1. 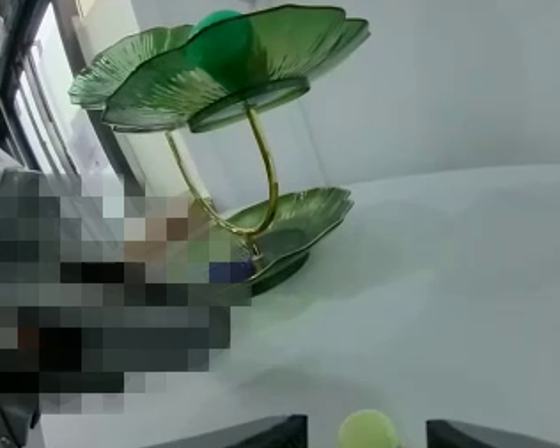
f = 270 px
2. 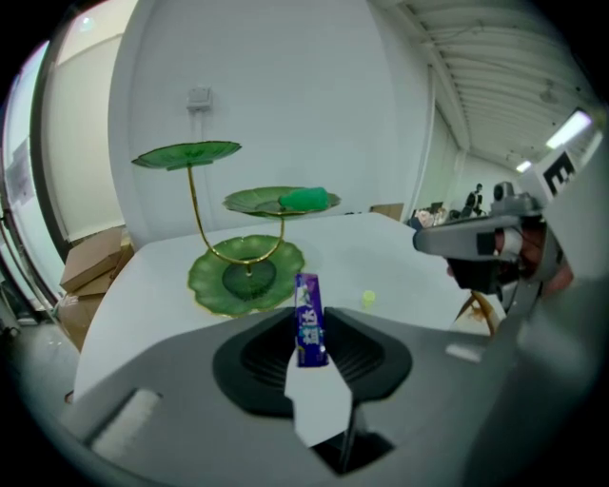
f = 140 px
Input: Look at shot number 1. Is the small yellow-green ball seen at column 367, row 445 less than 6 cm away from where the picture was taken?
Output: no
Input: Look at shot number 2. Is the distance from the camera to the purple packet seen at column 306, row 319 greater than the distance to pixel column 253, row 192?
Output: no
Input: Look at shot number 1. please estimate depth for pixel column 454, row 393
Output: Approximately 9.0 cm.
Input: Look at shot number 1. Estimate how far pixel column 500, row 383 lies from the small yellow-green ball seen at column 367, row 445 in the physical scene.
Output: The distance is about 7.3 cm.
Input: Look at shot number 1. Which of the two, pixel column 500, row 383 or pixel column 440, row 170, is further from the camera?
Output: Looks like pixel column 440, row 170.
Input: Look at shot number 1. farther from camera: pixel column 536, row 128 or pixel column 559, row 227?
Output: That would be pixel column 536, row 128.
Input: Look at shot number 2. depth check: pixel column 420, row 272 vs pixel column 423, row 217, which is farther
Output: Pixel column 423, row 217 lies farther out.
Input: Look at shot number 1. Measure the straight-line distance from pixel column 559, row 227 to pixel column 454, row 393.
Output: approx 19.7 cm
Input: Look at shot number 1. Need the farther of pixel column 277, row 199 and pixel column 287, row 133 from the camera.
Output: Looks like pixel column 287, row 133.
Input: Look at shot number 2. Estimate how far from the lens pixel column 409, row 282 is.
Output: 31.2 cm.
